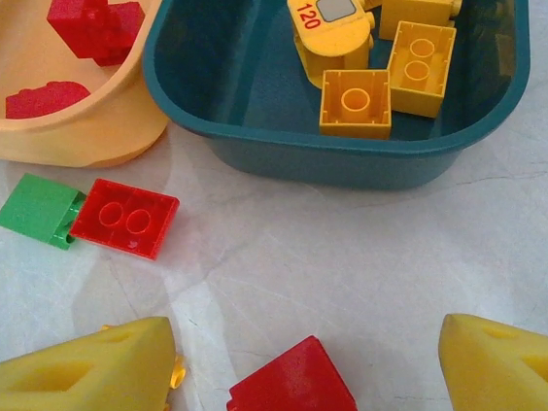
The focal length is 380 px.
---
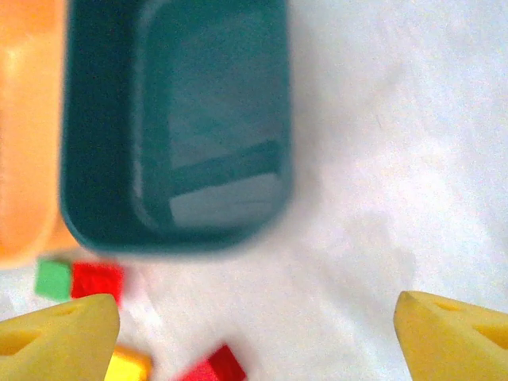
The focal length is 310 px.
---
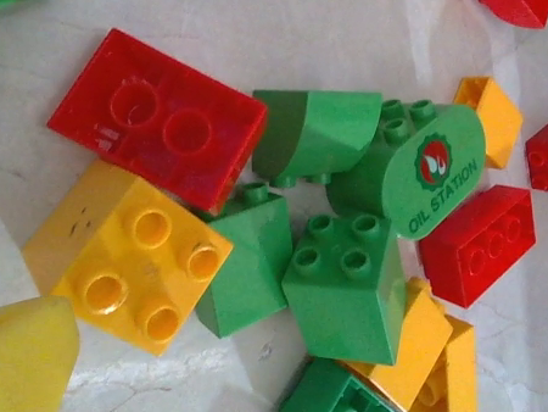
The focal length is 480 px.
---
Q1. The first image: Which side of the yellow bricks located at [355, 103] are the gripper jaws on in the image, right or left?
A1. left

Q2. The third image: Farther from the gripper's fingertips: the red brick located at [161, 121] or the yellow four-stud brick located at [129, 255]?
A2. the red brick

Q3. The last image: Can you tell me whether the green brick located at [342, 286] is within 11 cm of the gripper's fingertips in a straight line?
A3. yes

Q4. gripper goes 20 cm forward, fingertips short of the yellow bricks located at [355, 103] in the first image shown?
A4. no

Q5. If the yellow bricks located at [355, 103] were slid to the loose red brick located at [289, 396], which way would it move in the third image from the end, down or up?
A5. down

